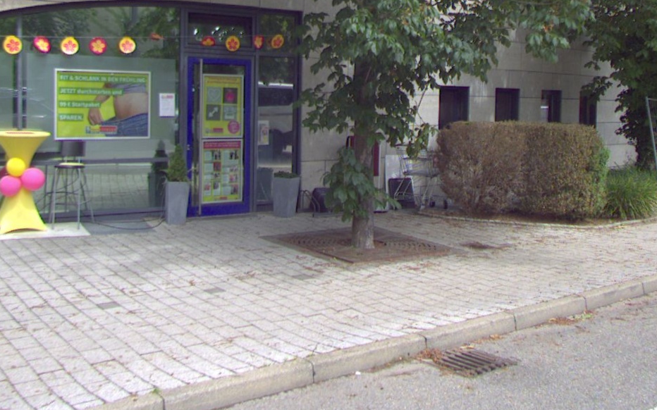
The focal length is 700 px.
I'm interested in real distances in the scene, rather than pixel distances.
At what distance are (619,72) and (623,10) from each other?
1341mm

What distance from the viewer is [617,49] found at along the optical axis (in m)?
12.7

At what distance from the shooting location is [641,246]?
8.71 metres

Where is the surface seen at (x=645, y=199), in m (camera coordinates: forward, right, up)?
(11.11, 5.55, 0.10)

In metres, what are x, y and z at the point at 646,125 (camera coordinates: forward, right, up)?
(13.12, 6.64, 1.49)

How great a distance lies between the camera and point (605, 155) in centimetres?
1563

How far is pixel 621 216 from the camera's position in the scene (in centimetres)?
1119

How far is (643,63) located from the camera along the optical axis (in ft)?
40.0

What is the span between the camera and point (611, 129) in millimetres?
15665

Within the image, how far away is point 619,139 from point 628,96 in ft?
11.9

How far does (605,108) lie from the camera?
1541 cm

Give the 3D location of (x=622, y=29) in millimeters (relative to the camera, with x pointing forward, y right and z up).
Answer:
(11937, 5709, 2991)

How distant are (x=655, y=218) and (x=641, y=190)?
485 millimetres

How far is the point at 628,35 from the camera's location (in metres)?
12.4

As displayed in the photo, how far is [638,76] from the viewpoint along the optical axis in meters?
11.7
